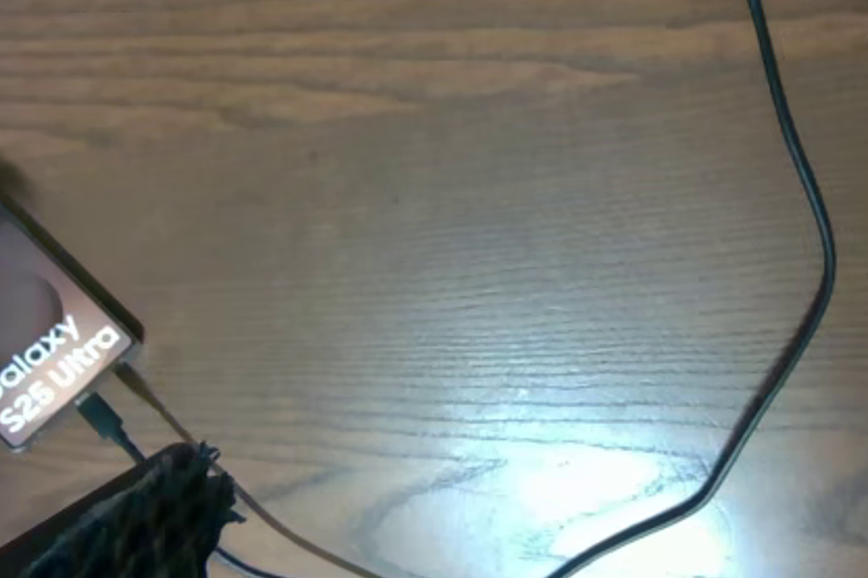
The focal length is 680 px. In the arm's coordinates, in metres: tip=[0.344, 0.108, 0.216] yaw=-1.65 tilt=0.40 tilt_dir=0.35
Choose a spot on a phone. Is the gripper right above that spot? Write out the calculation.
Phone: pixel (19, 330)
Where the gripper would land: (611, 276)
Gap right in the image ≈ -0.317 m
Gap up in the image ≈ -0.039 m
Image right, in the arm's axes = (cos(yaw), sin(yaw)) = (cos(-1.65), sin(-1.65)) = (-0.079, -0.997)
Image up, in the arm's axes = (-sin(yaw), cos(yaw)) = (0.997, -0.079)
Move = gap right · image right + gap up · image up = -0.317 · (-0.079, -0.997) + (-0.039) · (0.997, -0.079) = (-0.014, 0.319) m
Goal = tip + move = (0.344, 0.108) + (-0.014, 0.319) = (0.330, 0.427) m
Length of the move = √((-0.014)² + 0.319²) = 0.319 m
Lined up (within 0.02 m)? 0.319 ≥ 0.02, so no
